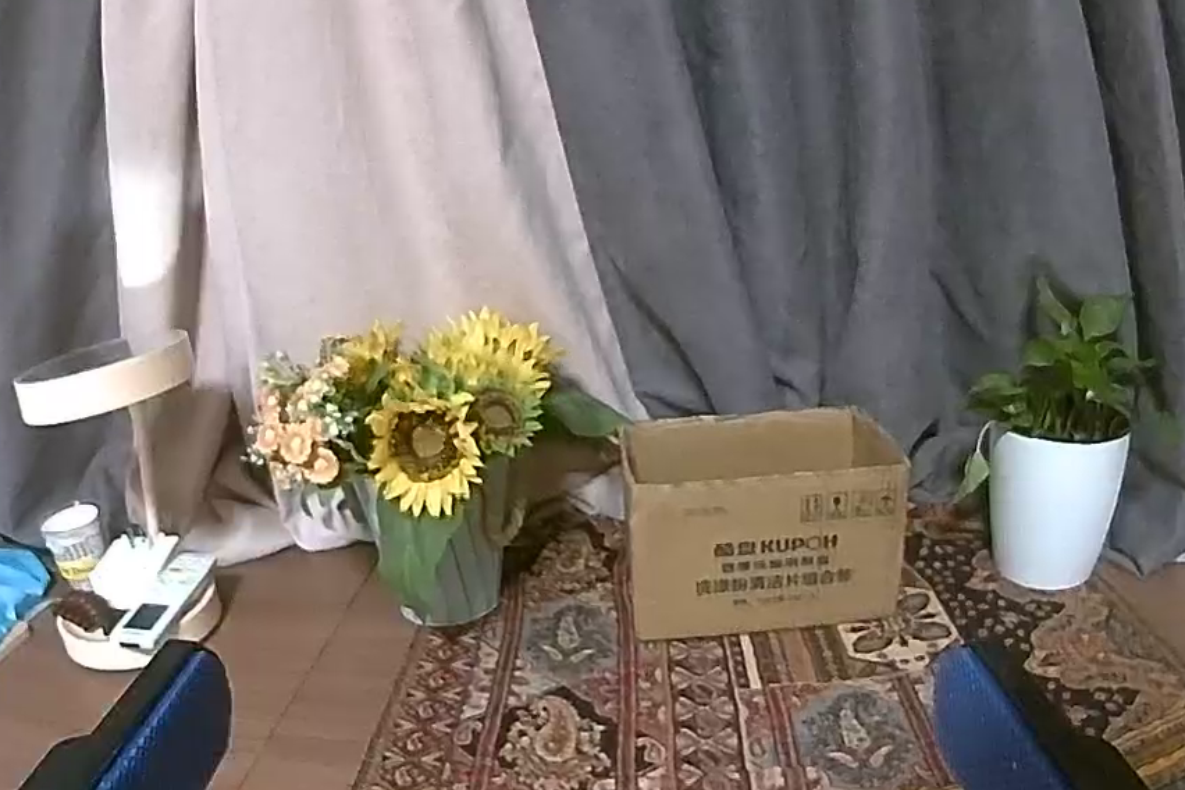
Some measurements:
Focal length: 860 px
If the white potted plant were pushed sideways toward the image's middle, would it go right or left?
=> Left.
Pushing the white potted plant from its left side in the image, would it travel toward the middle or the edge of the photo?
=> The edge.
